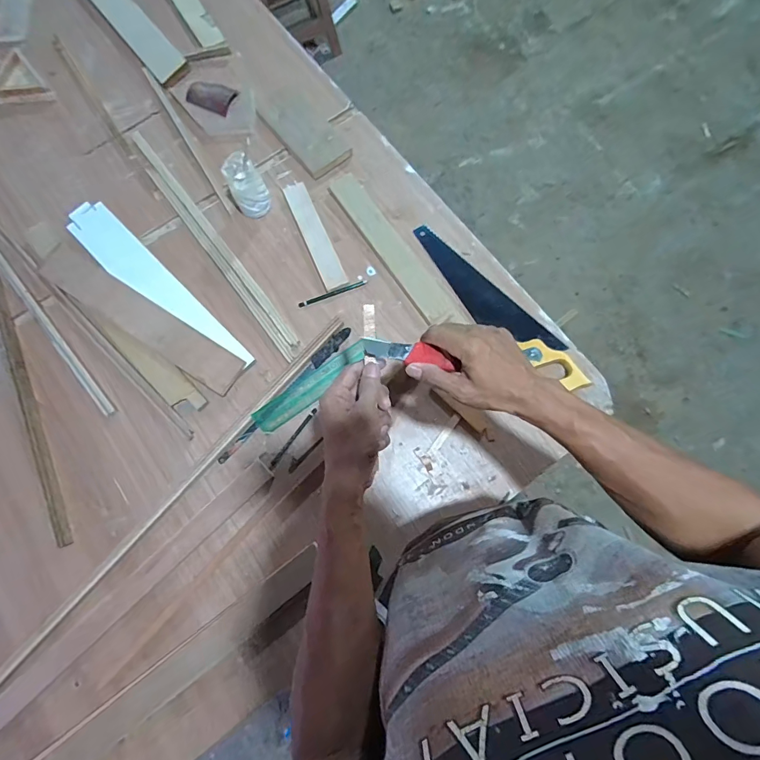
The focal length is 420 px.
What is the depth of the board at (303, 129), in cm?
83.1
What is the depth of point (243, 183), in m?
0.73
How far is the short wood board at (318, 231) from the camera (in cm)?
78.6
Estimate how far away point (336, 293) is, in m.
0.77
